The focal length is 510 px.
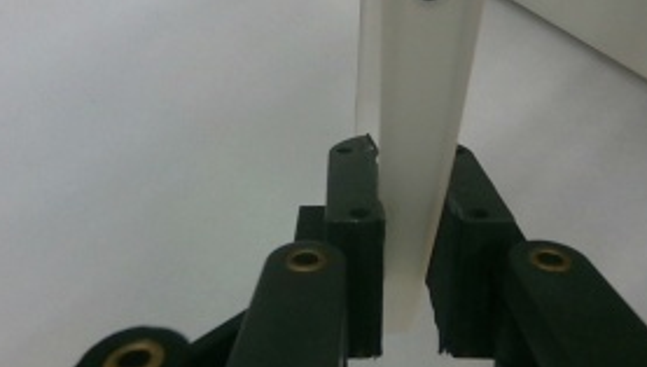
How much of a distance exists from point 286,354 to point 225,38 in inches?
8.38

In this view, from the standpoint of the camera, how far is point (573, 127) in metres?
0.227

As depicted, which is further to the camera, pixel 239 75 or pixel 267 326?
pixel 239 75

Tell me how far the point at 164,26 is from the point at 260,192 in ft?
0.348

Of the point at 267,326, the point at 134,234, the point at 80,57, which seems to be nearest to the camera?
the point at 267,326

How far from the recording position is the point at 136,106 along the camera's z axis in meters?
0.222

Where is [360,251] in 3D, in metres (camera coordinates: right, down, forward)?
(0.006, 0.010, 0.080)

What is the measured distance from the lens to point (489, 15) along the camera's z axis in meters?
0.264

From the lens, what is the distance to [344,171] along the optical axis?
0.095 metres

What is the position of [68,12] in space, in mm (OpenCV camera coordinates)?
(-124, -84, 249)

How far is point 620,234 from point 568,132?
52 mm

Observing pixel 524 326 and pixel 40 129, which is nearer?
pixel 524 326

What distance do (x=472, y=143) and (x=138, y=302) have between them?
0.146 m

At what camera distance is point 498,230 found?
78 mm

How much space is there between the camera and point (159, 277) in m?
0.183

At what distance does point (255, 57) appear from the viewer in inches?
9.45

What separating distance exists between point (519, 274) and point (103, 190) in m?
0.171

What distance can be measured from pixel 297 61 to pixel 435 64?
18.3 cm

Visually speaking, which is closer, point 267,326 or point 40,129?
point 267,326

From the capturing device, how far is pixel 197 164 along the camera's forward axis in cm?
20.8

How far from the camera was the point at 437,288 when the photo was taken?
8.8 centimetres

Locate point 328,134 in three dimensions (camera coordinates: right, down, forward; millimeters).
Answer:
(2, -21, 219)

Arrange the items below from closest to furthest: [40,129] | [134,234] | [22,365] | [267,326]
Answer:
[267,326] → [22,365] → [134,234] → [40,129]
